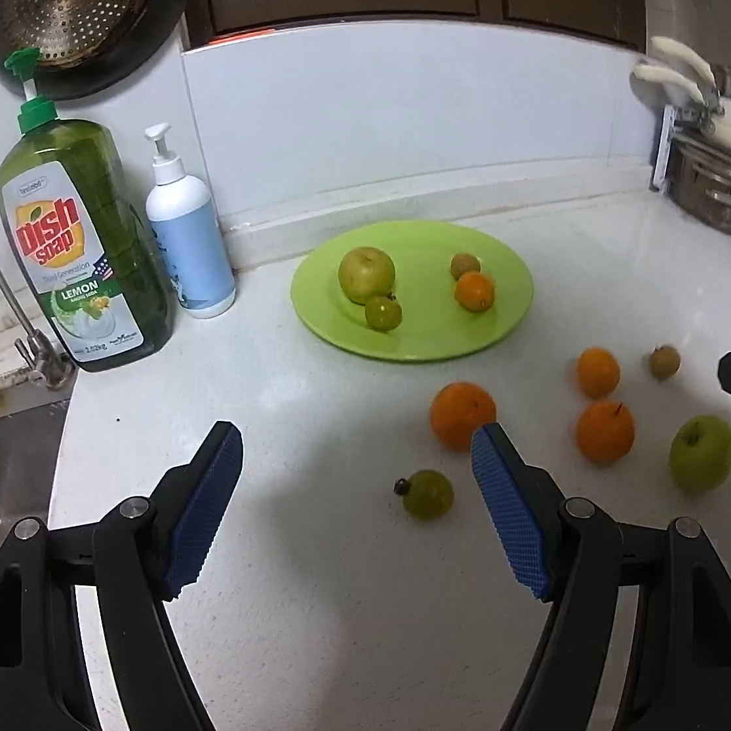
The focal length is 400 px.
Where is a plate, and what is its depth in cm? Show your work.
Location: (506, 299)
Opposite edges: (289, 291), (533, 291)
Apparent span = 533 - 289 = 244 px
True span: about 21.9 cm
Depth = focal length * true span / apparent span = 400 * 21.9 / 244 = 35.9 cm
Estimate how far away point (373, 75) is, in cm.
36.7
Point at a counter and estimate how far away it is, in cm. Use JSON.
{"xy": [335, 600], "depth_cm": 17.4}
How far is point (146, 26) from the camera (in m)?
0.245
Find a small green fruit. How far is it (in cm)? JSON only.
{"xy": [429, 493], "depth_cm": 19.7}
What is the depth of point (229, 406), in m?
0.287
